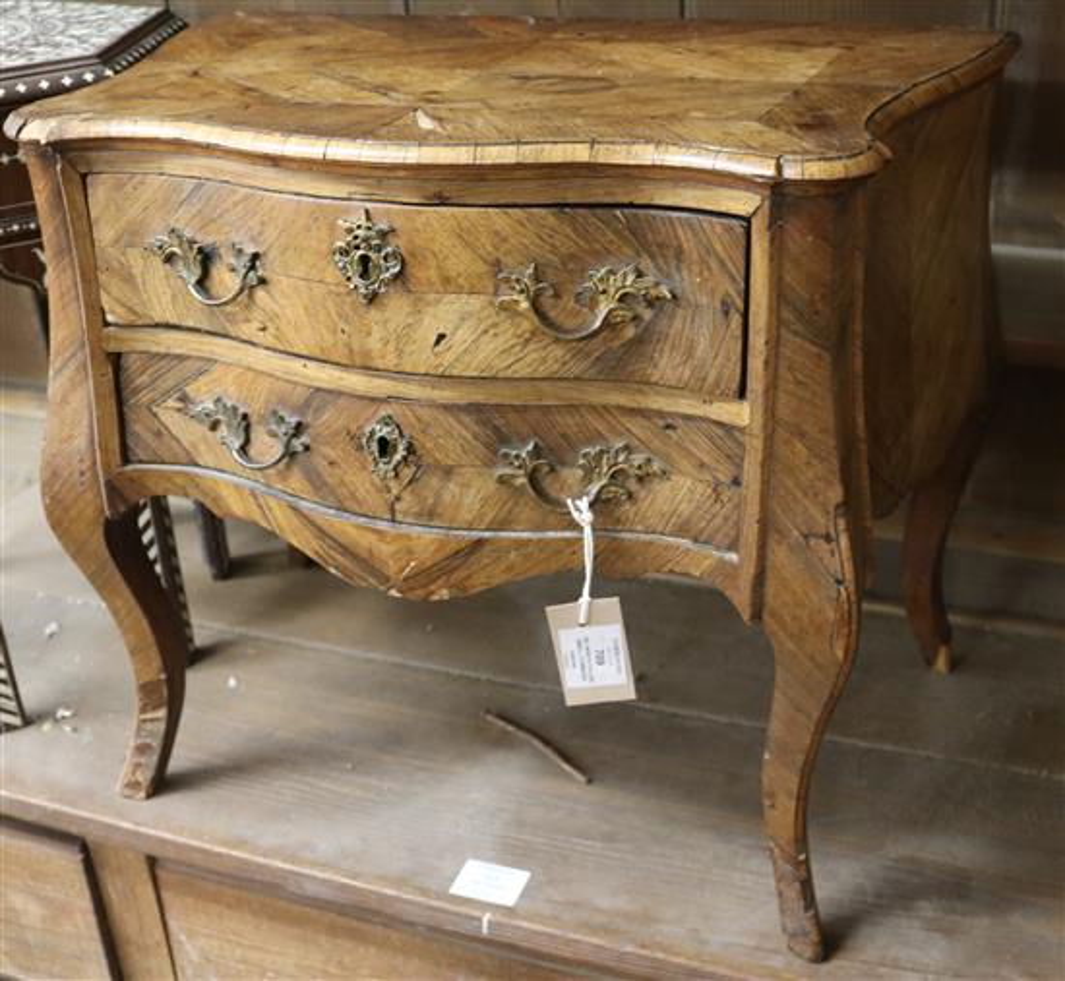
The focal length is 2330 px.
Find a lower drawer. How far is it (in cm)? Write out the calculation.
Pixel: (438, 451)
Opposite edges: (124, 416), (740, 492)
Size in the image = √((740 − 124)² + (492 − 416)²) = 621 px
Actual size ≈ 47.7 cm
Depth = focal length × actual size ÷ size in the image = 2330 × 47.7 ÷ 621 = 179.0 cm
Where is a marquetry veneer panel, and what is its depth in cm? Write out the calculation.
Pixel: (436, 285)
Opposite edges: (99, 250), (744, 314)
Size in the image = √((744 − 99)² + (314 − 250)²) = 648 px
Actual size ≈ 47.9 cm
Depth = focal length × actual size ÷ size in the image = 2330 × 47.9 ÷ 648 = 172.2 cm
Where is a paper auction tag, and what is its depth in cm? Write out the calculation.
Pixel: (591, 653)
Opposite edges: (578, 604), (607, 701)
Size in the image = √((607 − 578)² + (701 − 604)²) = 101 px
Actual size ≈ 8.1 cm
Depth = focal length × actual size ÷ size in the image = 2330 × 8.1 ÷ 101 = 186.9 cm
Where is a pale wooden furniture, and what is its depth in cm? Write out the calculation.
Pixel: (465, 351)
Opposite edges: (55, 297), (992, 343)
Size in the image = √((992 − 55)² + (343 − 297)²) = 938 px
Actual size ≈ 71.0 cm
Depth = focal length × actual size ÷ size in the image = 2330 × 71.0 ÷ 938 = 176.4 cm
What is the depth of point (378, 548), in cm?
183.7
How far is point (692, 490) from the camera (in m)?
1.743
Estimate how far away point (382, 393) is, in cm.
177.1
